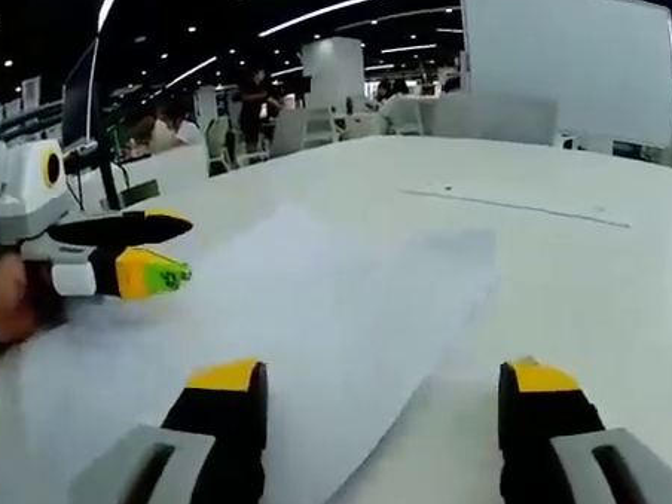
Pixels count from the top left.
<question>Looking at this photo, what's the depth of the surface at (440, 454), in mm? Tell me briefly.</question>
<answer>Its depth is about 95 millimetres.</answer>
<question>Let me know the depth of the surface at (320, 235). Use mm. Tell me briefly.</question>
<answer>Close to 300 millimetres.</answer>
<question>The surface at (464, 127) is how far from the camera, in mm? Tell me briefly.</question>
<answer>The depth is 955 millimetres.</answer>
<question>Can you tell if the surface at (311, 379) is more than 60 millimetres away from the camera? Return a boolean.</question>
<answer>True</answer>
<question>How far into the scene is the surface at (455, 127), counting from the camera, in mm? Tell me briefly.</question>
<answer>I'd estimate 978 millimetres.</answer>
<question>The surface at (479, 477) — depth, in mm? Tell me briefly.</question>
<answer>Roughly 81 millimetres from the viewpoint.</answer>
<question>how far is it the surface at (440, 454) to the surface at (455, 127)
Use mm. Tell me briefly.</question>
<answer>Roughly 1090 millimetres.</answer>
